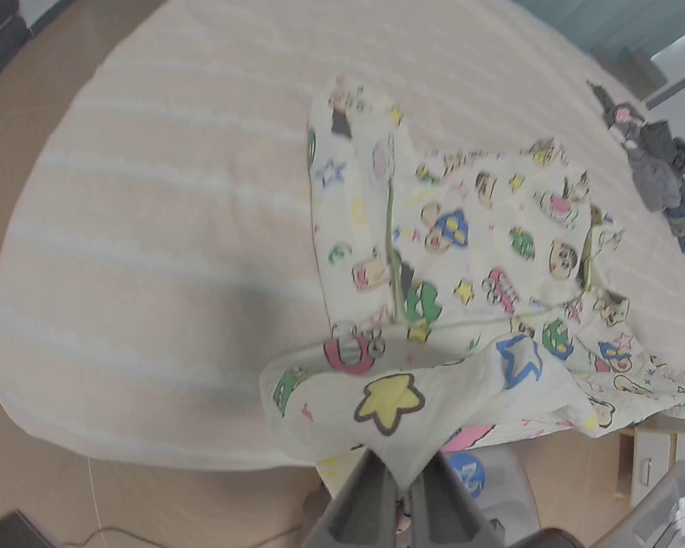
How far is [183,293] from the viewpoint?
0.661ft

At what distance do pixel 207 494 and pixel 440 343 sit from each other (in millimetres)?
628

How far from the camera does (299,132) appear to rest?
271 mm

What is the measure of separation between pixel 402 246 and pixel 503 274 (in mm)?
124

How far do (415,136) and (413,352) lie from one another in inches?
9.73

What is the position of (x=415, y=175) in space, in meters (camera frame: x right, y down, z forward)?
(0.072, -0.102, 0.268)

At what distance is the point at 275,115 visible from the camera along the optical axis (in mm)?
274

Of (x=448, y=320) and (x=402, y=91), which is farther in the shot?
(x=402, y=91)

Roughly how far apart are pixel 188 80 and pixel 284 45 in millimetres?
134

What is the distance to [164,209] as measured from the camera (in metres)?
0.219

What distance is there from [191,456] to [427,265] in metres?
0.254

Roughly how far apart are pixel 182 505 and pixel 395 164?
76.5 cm

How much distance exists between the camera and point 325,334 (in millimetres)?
213

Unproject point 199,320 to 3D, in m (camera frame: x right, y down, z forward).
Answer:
(-0.106, 0.032, 0.198)

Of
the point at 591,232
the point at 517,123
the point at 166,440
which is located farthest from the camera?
the point at 517,123

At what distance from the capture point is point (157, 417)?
17.8 centimetres

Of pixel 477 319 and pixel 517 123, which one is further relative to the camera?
pixel 517 123

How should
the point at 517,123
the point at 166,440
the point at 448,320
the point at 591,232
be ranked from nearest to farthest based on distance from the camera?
the point at 166,440 → the point at 448,320 → the point at 591,232 → the point at 517,123

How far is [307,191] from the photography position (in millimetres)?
250

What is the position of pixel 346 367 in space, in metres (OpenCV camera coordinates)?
(0.001, 0.069, 0.200)

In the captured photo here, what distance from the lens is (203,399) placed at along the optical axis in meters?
0.185

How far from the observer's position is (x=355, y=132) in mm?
255

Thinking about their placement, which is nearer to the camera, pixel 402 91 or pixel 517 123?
pixel 402 91
